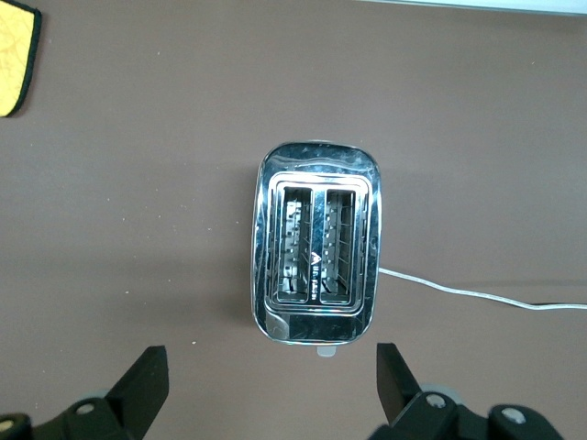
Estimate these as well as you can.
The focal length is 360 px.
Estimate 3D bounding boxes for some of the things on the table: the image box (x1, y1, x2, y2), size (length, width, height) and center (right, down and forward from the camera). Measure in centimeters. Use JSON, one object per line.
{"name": "silver toaster", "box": [251, 141, 381, 346], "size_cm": [24.4, 15.3, 18.2], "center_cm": [2.5, 2.9, 51.6]}

